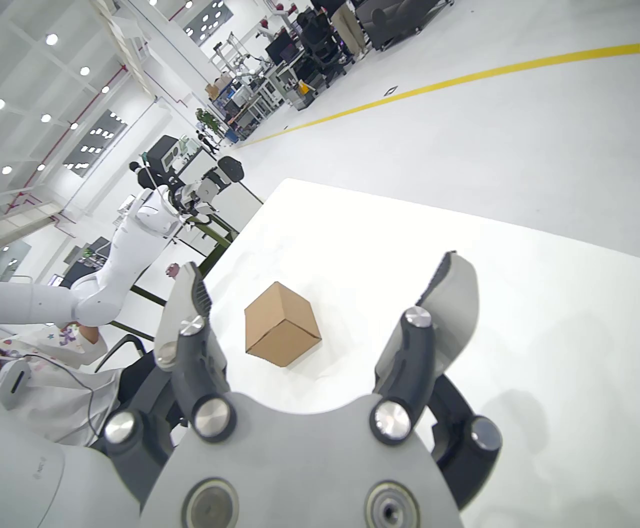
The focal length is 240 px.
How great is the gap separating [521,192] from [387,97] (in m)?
1.763

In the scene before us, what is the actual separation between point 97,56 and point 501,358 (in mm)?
7102

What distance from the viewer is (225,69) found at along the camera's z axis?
4.260 m

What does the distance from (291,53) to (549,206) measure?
3.389 metres

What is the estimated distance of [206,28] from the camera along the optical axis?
4.596 m

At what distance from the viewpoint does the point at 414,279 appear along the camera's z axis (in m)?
0.314

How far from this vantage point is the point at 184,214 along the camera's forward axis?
51.4 centimetres

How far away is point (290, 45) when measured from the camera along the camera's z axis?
2928mm

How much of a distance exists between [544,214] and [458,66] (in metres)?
1.564

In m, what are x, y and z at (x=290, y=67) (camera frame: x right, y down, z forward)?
(-0.351, -2.296, 2.974)

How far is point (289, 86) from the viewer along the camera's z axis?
326.0cm

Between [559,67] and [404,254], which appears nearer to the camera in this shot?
[404,254]

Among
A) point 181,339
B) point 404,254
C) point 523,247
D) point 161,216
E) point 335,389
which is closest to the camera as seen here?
point 181,339

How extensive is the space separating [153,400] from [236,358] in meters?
0.455

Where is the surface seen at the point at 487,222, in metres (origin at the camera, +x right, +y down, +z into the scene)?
(0.210, -0.030, 0.288)

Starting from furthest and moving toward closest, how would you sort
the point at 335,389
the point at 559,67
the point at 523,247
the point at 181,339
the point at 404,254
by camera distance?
the point at 559,67, the point at 404,254, the point at 335,389, the point at 523,247, the point at 181,339

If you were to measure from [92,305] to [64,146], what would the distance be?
22.372 feet

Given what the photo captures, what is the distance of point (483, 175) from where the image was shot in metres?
1.082

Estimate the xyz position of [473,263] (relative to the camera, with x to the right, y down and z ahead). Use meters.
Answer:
(0.183, 0.019, 0.273)

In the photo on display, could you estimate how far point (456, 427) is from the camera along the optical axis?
72 mm

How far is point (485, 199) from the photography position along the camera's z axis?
1011 mm

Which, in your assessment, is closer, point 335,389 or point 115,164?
point 335,389

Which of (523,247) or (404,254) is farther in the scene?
(404,254)
